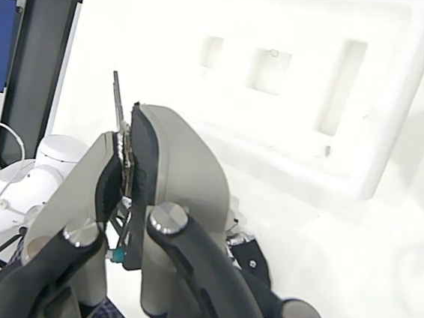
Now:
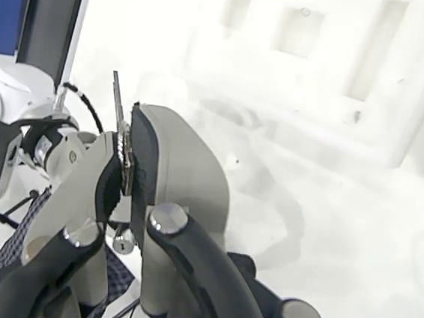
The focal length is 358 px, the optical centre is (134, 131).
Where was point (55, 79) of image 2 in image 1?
[43, 115]
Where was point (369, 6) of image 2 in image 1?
[333, 46]
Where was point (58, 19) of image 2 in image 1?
[46, 58]
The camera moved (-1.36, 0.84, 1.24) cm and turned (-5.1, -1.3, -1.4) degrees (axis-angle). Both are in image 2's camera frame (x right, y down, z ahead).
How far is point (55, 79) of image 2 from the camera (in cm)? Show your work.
Match in image 1: (43, 115)
Lens distortion: small
Without the rotation = (43, 115) rotated by (5.1, 1.3, 1.4) degrees = (52, 81)
Parallax in x = 52 − 55 = -3 px, too small to triangulate
Depth ≈ 132.8 cm
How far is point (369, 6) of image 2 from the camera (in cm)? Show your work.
Match in image 1: (333, 46)
Lens distortion: too large to triangulate
Depth ≈ 34.2 cm
